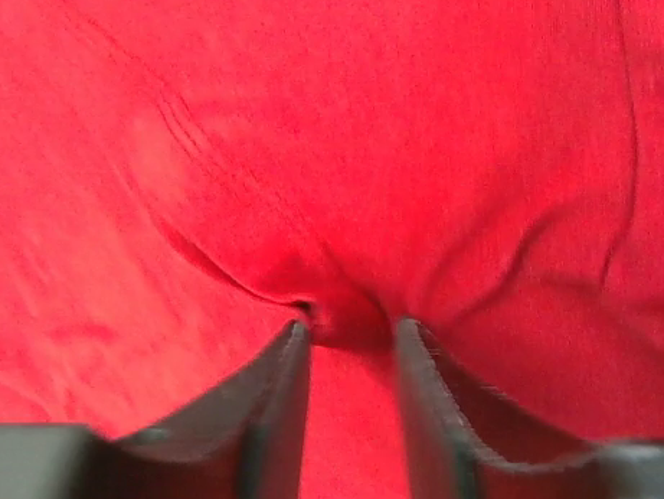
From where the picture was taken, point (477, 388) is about 9 cm away.
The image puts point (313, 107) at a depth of 15 cm.
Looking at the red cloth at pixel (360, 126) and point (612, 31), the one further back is the red cloth at pixel (360, 126).
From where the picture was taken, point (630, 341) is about 12 cm away.
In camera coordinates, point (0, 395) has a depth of 28 cm.
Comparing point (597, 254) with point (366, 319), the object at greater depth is point (366, 319).
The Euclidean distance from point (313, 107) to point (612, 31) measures 7 cm.
